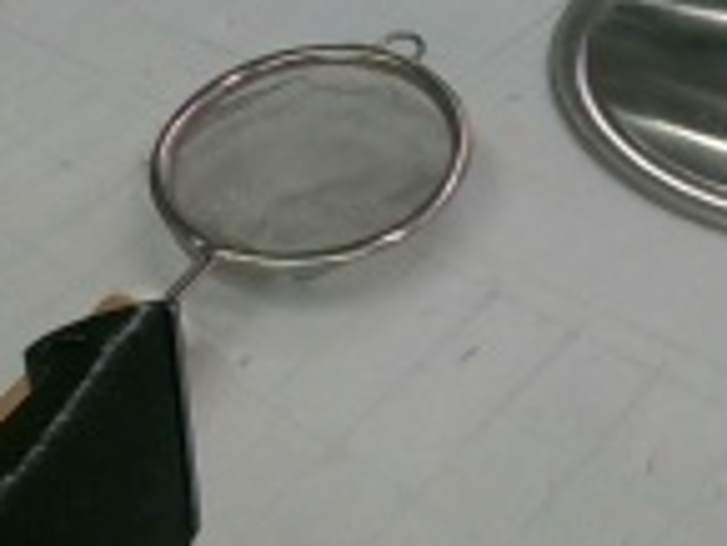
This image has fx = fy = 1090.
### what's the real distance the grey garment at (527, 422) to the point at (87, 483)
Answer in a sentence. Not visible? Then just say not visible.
not visible

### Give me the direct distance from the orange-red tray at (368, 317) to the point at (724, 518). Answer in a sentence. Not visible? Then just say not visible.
not visible

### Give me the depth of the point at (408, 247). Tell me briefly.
9.3 inches from the camera.

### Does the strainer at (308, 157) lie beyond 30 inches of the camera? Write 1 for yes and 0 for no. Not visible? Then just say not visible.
0.

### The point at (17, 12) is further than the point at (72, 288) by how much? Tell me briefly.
Around 3.8 inches deeper.

